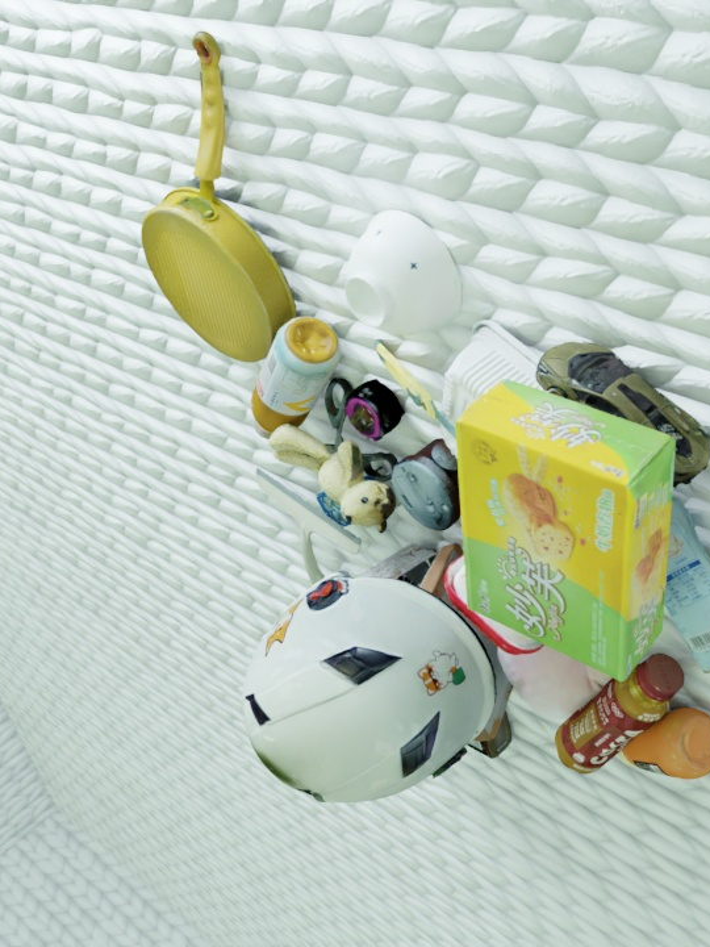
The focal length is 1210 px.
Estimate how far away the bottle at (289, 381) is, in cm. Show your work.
Opposite edges: (322, 321), (264, 432)
Actual size parallel to the image plane: about 13.2 cm
Apparent size = sqrt((322 - 264)^2 + (432 - 321)^2) = 125 px
Depth = focal length * actual size / apparent size = 1210 * 13.2 / 125 = 127.8 cm
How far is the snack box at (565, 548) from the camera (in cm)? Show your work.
Opposite edges: (567, 399), (567, 656)
Actual size parallel to the image plane: about 20.3 cm
Apparent size = 656 - 399 = 257 px
Depth = focal length * actual size / apparent size = 1210 * 20.3 / 257 = 95.6 cm
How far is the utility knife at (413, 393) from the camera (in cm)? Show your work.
Opposite edges: (375, 346), (455, 434)
Actual size parallel to the image plane: about 10.9 cm
Apparent size = sqrt((455 - 375)^2 + (434 - 346)^2) = 119 px
Depth = focal length * actual size / apparent size = 1210 * 10.9 / 119 = 110.8 cm
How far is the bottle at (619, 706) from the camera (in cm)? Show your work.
Opposite edges: (560, 760), (679, 664)
Actual size parallel to the image plane: about 14.5 cm
Apparent size = sqrt((679 - 560)^2 + (760 - 664)^2) = 153 px
Depth = focal length * actual size / apparent size = 1210 * 14.5 / 153 = 114.7 cm
